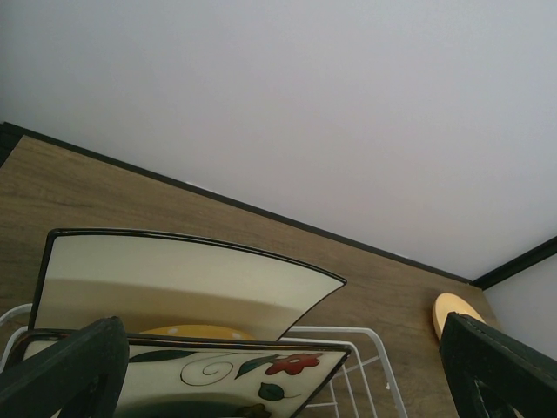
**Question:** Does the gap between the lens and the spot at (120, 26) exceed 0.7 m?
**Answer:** Nope

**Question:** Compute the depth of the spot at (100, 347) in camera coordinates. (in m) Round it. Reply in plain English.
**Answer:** The spot at (100, 347) is at a depth of 0.08 m.

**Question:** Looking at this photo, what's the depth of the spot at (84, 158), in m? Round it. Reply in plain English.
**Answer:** In this image, the depth of the spot at (84, 158) is roughly 0.50 m.

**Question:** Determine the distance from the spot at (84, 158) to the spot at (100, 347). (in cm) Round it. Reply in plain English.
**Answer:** Measured in 3D, the distance from the spot at (84, 158) to the spot at (100, 347) is 50 cm.

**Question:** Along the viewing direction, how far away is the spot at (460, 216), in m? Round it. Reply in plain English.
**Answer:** From the viewpoint of this photo, the spot at (460, 216) is 0.77 m away.

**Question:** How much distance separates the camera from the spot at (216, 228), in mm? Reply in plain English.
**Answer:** The spot at (216, 228) sits 565 mm from the camera.

